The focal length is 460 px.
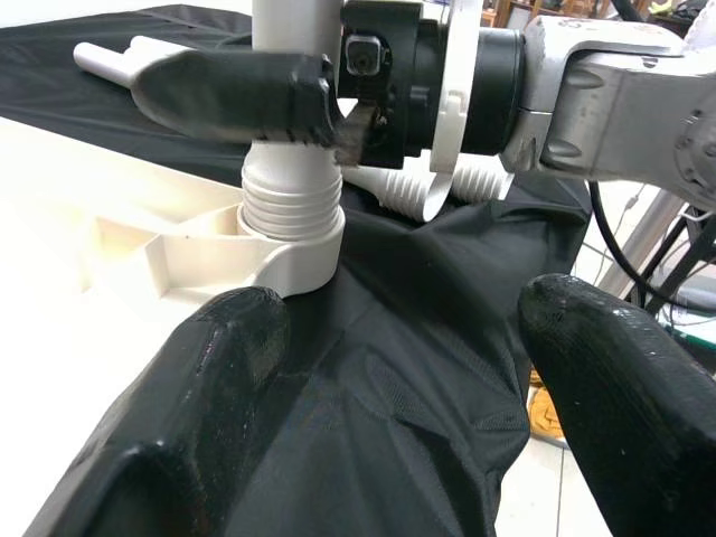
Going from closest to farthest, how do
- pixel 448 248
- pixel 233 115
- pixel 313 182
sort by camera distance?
1. pixel 233 115
2. pixel 313 182
3. pixel 448 248

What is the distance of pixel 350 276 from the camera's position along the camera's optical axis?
0.785ft

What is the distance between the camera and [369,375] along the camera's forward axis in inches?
7.61

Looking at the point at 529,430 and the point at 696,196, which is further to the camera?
the point at 529,430

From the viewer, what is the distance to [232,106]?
13.4 cm

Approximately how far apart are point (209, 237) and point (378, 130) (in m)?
0.088

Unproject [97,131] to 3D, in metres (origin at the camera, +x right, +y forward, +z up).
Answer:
(-0.190, 0.322, 0.099)

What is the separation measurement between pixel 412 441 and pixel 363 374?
3.4 cm

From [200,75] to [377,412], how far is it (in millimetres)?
134

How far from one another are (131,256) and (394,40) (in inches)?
5.40

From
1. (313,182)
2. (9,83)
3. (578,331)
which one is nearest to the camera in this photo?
(578,331)

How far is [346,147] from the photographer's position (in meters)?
0.151

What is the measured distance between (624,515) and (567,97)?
0.132m

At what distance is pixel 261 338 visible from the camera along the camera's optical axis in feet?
0.273

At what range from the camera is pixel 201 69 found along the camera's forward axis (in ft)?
0.428

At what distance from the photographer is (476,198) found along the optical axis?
31.3cm

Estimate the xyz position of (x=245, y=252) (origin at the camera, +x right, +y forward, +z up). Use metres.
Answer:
(-0.051, 0.199, 0.007)

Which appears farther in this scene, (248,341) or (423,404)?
(423,404)

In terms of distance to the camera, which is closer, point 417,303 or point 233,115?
point 233,115

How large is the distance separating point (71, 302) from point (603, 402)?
208 mm

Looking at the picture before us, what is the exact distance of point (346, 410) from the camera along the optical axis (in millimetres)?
179

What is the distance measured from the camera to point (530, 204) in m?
0.329

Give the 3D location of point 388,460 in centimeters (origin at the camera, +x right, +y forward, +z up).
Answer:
(1.0, 16.7, -7.1)
